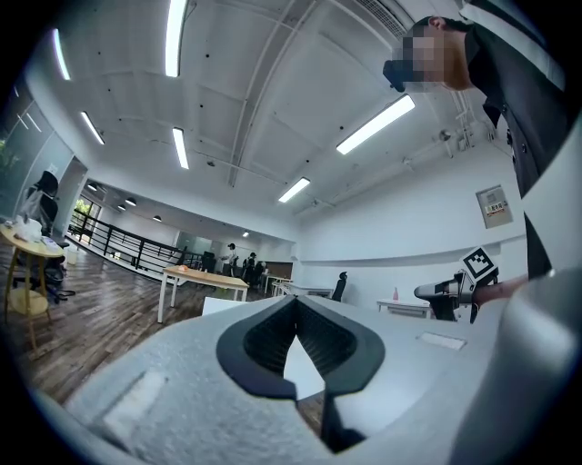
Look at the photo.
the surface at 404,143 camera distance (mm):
1752
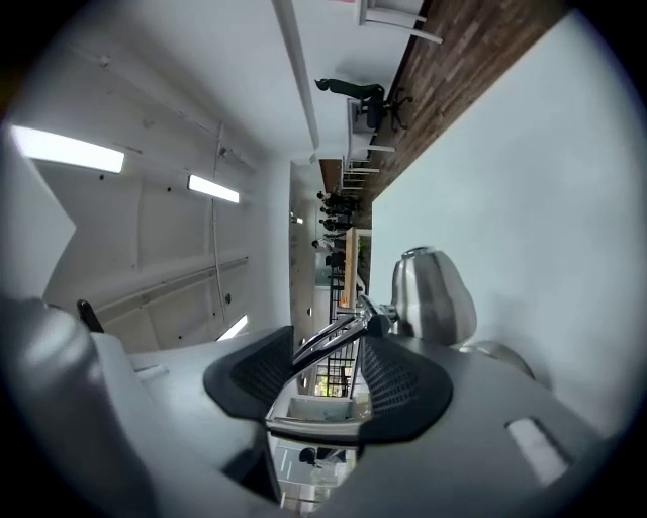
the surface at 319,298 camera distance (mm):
4925
